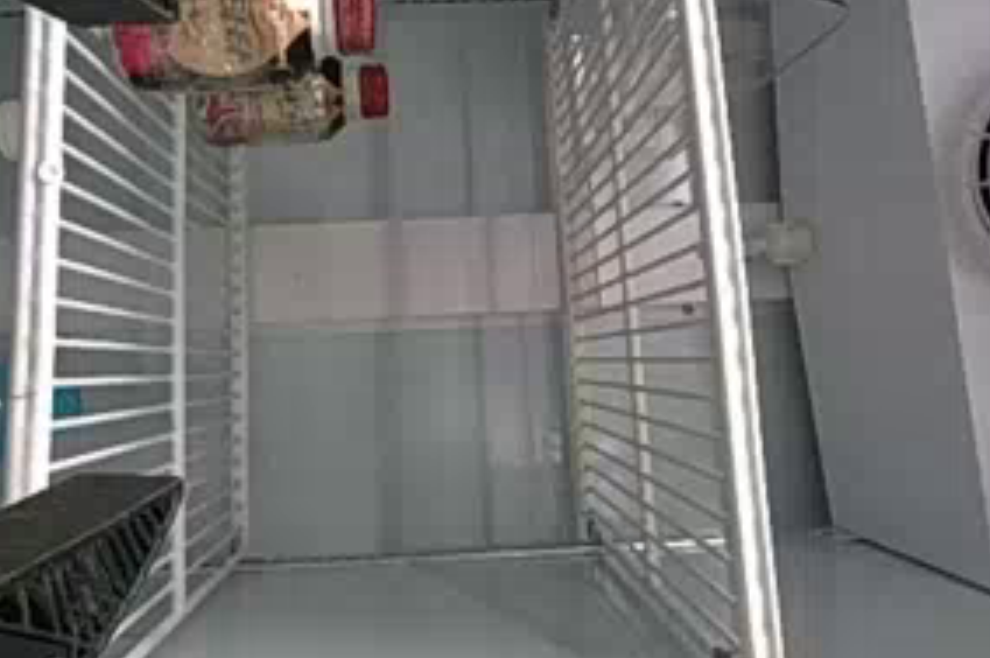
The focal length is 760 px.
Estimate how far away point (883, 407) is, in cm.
53.4
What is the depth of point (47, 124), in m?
0.311
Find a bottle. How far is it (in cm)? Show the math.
Pixel: (271, 19)
Edges: (115, 33), (377, 13)
Size in the image = √((377 − 115)² + (33 − 13)²) = 263 px
Real size ≈ 12.8 cm
Distance = focal length × real size ÷ size in the image = 760 × 12.8 ÷ 263 = 37.0 cm
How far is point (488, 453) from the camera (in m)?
0.638
